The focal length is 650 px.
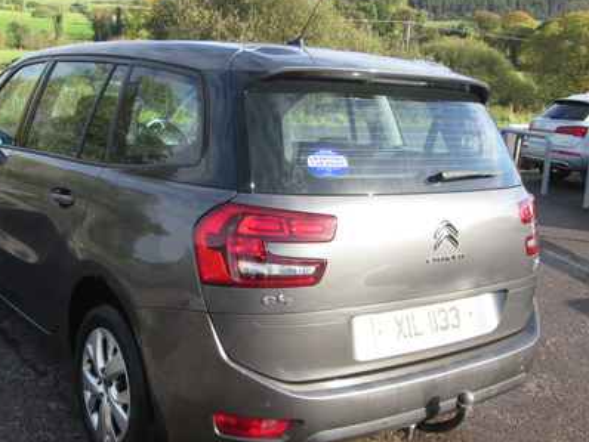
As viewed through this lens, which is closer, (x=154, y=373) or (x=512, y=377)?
(x=154, y=373)

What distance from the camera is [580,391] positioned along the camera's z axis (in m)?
3.98

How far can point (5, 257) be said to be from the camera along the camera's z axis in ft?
12.1

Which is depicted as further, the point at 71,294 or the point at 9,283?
the point at 9,283

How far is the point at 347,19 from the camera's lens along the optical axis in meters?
33.0

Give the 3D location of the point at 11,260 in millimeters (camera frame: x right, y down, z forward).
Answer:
(-1619, 228, 3626)

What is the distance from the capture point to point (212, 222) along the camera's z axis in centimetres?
228

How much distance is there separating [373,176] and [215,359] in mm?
897

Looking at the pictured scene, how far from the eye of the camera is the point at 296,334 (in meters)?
2.26

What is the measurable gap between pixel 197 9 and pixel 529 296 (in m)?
29.8

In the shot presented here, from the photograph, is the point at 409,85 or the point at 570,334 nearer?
the point at 409,85

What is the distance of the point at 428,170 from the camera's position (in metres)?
2.66

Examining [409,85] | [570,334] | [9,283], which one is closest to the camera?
[409,85]

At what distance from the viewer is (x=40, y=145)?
3465 mm

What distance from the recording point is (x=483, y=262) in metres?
2.72

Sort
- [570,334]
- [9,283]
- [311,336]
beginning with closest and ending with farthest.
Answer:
[311,336], [9,283], [570,334]

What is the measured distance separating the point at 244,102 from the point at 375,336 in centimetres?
99

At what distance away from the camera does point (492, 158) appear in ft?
9.85

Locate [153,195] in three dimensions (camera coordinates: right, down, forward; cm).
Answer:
(-56, -10, 255)

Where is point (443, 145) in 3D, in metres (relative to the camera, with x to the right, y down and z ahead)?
(0.63, -0.32, 2.83)

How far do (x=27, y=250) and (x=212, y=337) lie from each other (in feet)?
5.44

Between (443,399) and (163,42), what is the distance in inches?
79.4

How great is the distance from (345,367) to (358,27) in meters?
33.1
